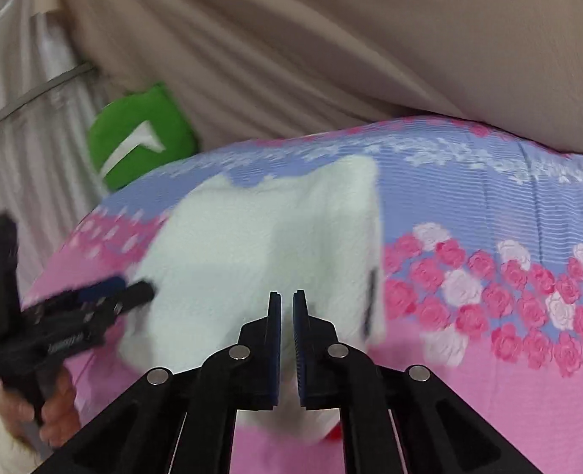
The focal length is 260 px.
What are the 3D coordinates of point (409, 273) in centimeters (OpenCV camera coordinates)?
(10.0, 3.0, 20.5)

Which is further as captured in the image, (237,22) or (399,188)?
(237,22)

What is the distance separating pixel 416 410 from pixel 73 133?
875mm

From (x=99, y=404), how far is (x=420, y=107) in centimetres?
57.2

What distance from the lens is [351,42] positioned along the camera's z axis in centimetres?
28.2

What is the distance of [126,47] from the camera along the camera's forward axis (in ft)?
1.382

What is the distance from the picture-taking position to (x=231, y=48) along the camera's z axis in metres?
0.370

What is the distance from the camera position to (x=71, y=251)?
0.454 m

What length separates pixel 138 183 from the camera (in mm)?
536

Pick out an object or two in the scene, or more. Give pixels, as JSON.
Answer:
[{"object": "garment", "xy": [263, 256]}]

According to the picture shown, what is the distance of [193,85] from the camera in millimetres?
463

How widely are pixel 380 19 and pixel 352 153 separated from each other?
193 millimetres

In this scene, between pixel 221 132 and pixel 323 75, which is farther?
pixel 221 132

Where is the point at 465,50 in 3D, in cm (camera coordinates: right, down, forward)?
(22.1, -23.3, 21.2)

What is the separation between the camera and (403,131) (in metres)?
0.328

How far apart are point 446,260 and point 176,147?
60.6 centimetres

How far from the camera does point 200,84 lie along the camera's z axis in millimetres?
457
